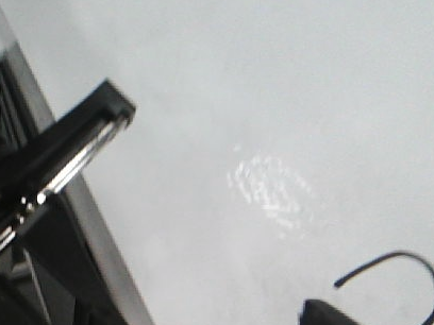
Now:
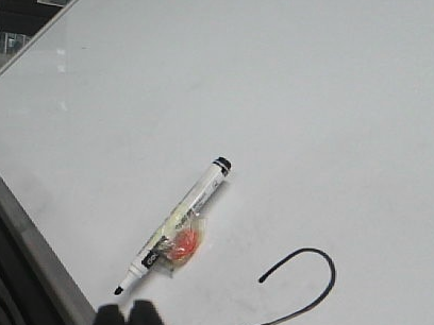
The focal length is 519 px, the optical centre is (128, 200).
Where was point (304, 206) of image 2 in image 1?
[412, 186]
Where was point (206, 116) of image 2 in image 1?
[283, 9]
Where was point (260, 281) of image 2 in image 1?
[335, 286]
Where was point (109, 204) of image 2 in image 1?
[148, 128]
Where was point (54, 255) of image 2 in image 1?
[85, 187]
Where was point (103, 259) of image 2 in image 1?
[140, 206]
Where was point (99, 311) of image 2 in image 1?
on the gripper
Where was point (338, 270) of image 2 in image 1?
out of view
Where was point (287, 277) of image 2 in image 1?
[374, 289]
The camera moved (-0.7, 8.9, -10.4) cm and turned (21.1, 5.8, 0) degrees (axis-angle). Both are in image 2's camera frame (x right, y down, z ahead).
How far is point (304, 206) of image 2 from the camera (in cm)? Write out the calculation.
Same point in image 1: (412, 186)
Lens distortion: small
Corrected for the turn = (412, 186) rotated by (-21.1, -5.8, 0) degrees = (361, 380)
Shift in y = 380 - 206 = 174 px
Pixels from centre = 380 - 200 = 180 px
Depth = (focal length · move down - pixels from centre · move ahead) / shift = (519 · 8.9 - 180 · (-10.4)) / 174 = (4619.1 - (-1872)) / 174 = 6491.1 / 174 = 37.3 cm
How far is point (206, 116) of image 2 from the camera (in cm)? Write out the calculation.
Same point in image 1: (283, 9)
Lens distortion: small
Corrected for the turn = (283, 9) rotated by (-21.1, -5.8, 0) degrees = (219, 210)
Shift in y = 210 - 116 = 94 px
Pixels from centre = 210 - 200 = 10 px
Depth = (focal length · move down - pixels from centre · move ahead) / shift = (519 · 8.9 - 10 · (-10.4)) / 94 = (4619.1 - (-104)) / 94 = 4723.1 / 94 = 50.2 cm
